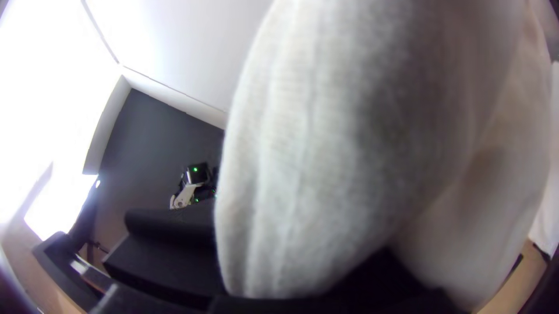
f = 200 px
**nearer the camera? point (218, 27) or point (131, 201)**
Weighing point (218, 27) against point (131, 201) for camera distance, the nearer is point (218, 27).

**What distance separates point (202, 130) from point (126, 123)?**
The distance separating point (202, 130) and point (126, 123) is roughly 0.75 metres.

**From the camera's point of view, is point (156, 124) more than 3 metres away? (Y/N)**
N

